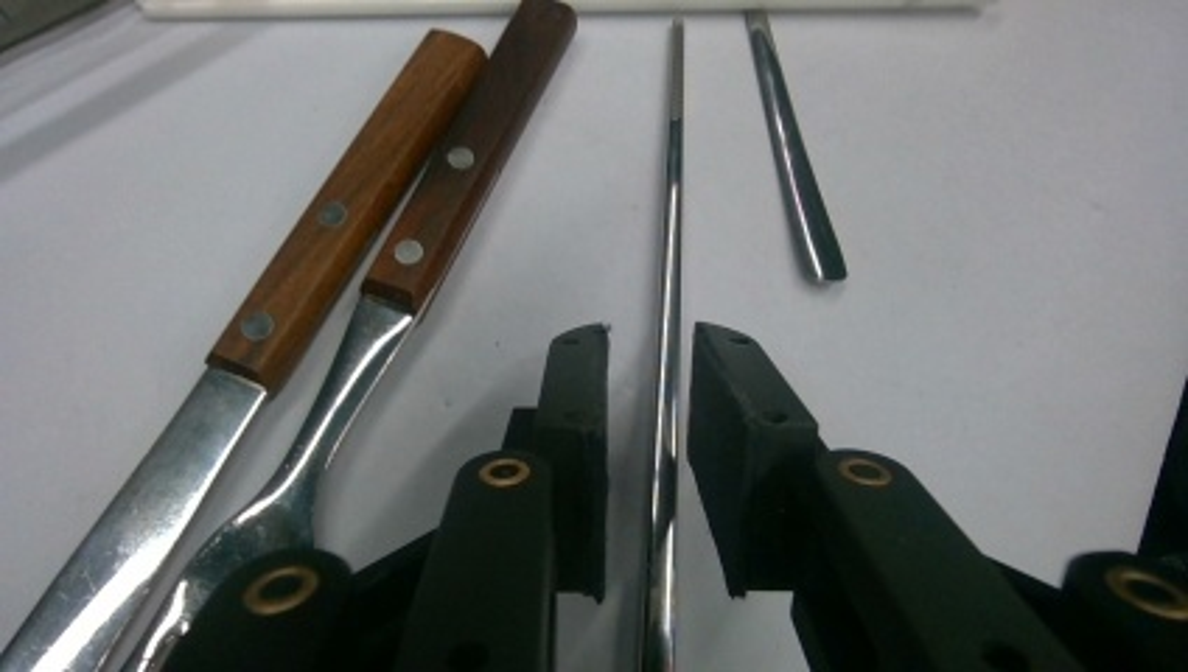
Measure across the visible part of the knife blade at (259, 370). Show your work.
True size ≈ 1.4 cm
Edges: (218, 342), (282, 386)
Size in pixels = √((282 - 218)² + (386 - 342)²) = 78 px
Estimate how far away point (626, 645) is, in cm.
10.7
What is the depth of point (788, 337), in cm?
13.6
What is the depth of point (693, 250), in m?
0.144
